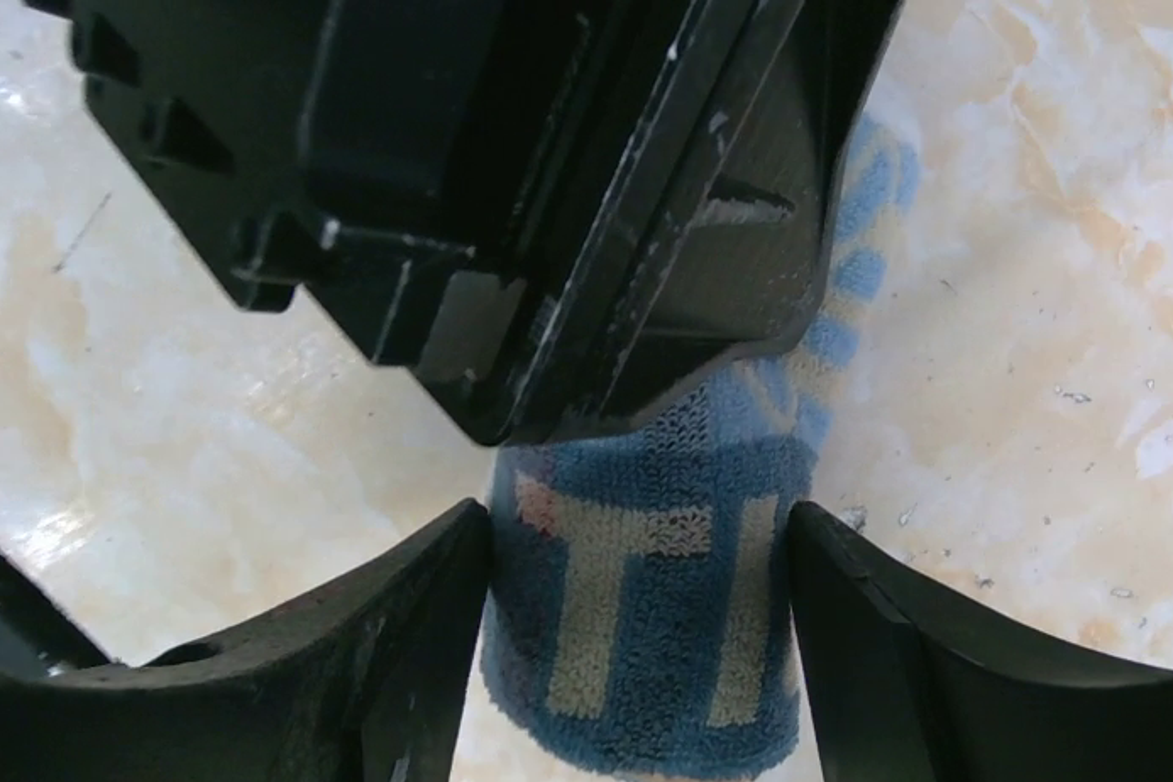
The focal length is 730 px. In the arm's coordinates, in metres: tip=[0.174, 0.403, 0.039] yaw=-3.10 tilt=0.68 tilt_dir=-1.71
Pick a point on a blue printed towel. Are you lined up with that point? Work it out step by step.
Blue printed towel: at (637, 655)
Going straight down, the gripper lands at: (641, 511)
Offset right in the picture ≈ -0.006 m
Offset up in the picture ≈ -0.013 m
Picture right, in the arm's axes = (cos(yaw), sin(yaw)) = (cos(-3.10), sin(-3.10)) = (-0.999, -0.042)
Picture up, in the arm's axes = (-sin(yaw), cos(yaw)) = (0.042, -0.999)
Move = offset right × picture right + offset up × picture up = -0.006 × (-0.999, -0.042) + (-0.013) × (0.042, -0.999) = (0.005, 0.013) m
Target = tip + move = (0.174, 0.403) + (0.005, 0.013) = (0.179, 0.416) m
Length of the move = √(0.005² + 0.013²) = 0.014 m
Lined up (within 0.02 m)? 0.014 < 0.02, so yes
